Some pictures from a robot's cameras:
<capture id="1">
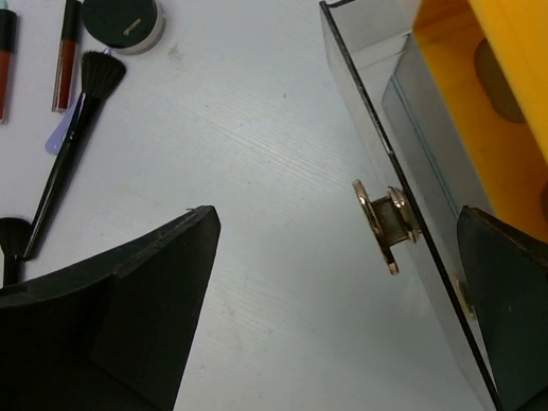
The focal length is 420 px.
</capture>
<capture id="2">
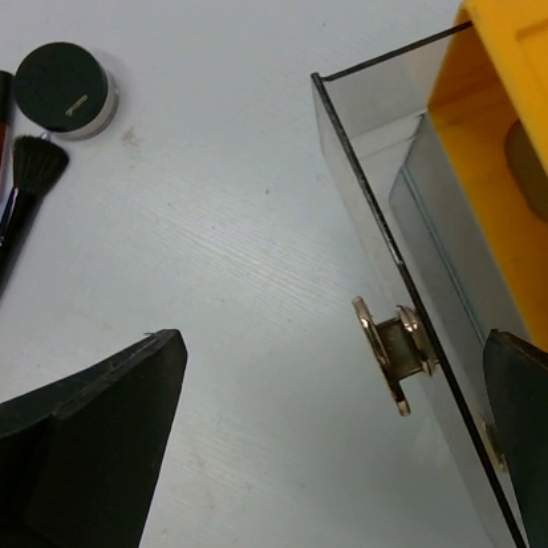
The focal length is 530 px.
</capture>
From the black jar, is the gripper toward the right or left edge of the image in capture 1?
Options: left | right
right
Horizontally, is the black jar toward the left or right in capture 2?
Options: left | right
left
